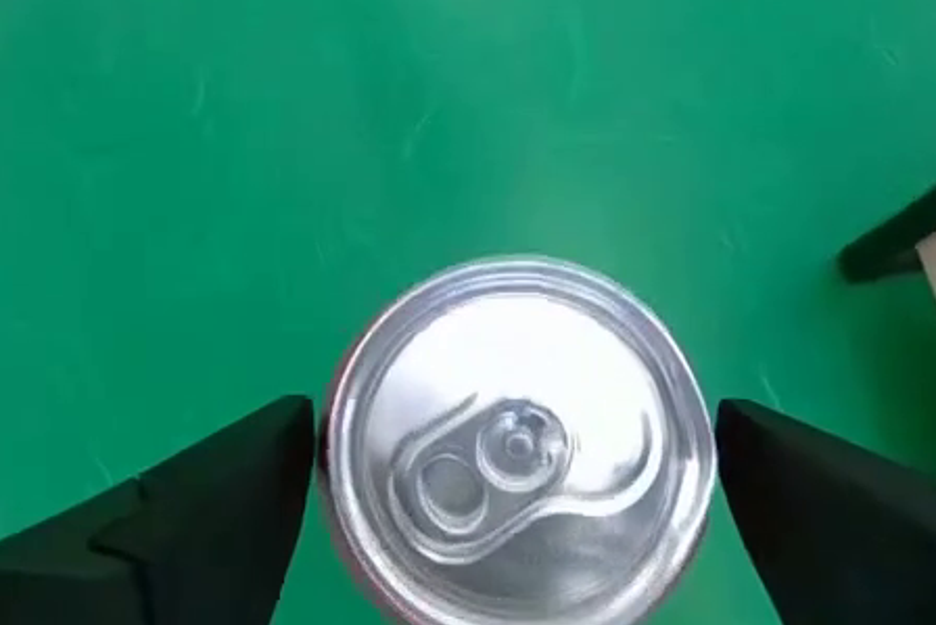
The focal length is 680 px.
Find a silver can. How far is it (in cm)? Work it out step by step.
Position in the image: (519, 452)
Edge pixels: (322, 459), (713, 459)
Apparent size = 713 - 322 = 391 px
Real size ≈ 5.6 cm
Distance from the camera = focal length · real size / apparent size = 680 · 5.6 / 391 = 9.7 cm
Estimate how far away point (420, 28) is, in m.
0.265
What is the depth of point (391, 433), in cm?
9.7
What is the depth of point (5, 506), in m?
0.221
